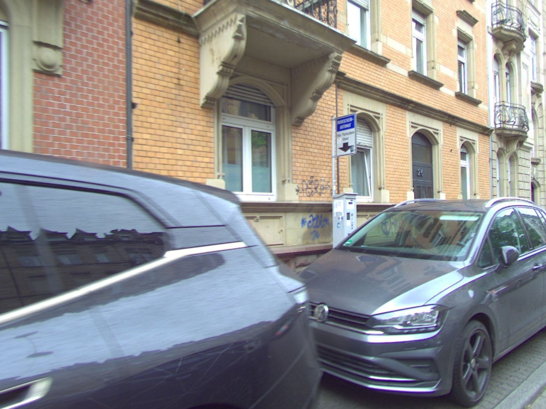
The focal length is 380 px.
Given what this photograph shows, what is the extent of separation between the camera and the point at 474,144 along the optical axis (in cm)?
1299

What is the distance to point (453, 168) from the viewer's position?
11825 millimetres

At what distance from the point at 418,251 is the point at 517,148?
41.9 feet

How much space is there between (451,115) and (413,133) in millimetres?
2152

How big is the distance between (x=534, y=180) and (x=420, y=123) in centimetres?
1086

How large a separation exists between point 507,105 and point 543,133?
496cm

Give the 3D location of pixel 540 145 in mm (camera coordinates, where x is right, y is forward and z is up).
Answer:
(12472, 18287, 2652)

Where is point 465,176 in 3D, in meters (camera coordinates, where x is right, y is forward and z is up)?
(6.62, 13.39, 0.93)

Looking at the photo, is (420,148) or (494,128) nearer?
(420,148)

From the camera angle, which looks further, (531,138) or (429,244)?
(531,138)

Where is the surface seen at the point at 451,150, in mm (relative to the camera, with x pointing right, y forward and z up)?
(5384, 11782, 1555)

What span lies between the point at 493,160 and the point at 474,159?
4.41 ft

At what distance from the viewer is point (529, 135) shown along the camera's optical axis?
15988mm

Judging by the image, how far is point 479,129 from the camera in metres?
13.2

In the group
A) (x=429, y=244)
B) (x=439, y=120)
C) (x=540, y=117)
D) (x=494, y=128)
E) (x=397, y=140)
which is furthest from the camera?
(x=540, y=117)

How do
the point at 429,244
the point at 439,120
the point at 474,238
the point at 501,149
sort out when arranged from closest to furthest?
the point at 474,238 → the point at 429,244 → the point at 439,120 → the point at 501,149

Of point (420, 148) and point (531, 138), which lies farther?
point (531, 138)

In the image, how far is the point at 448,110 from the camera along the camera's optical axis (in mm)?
11183

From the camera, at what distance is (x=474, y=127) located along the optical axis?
12.9 metres

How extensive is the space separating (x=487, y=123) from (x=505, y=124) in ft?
6.12

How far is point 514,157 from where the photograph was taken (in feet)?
52.1

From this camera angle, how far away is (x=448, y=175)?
38.0 feet

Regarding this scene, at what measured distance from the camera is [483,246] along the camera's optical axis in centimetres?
339
